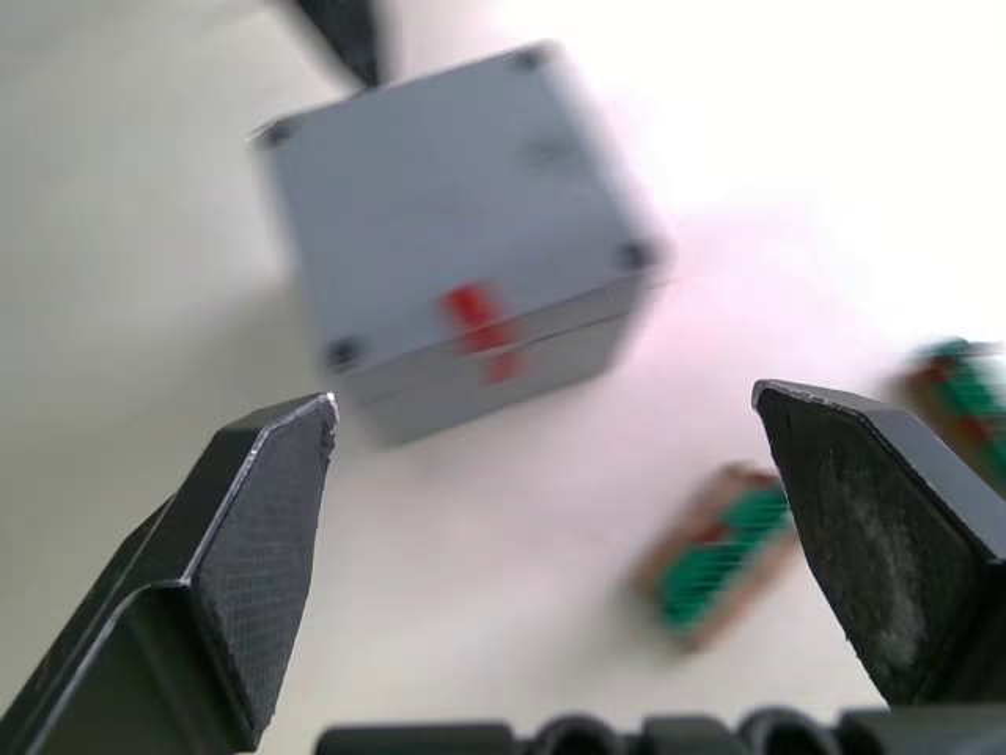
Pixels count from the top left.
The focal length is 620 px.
Question: Find the depth of the box at x=477, y=263. Answer in cm.
Answer: 13

Question: How wide does the box at x=477, y=263 measure, in cm?
Answer: 7

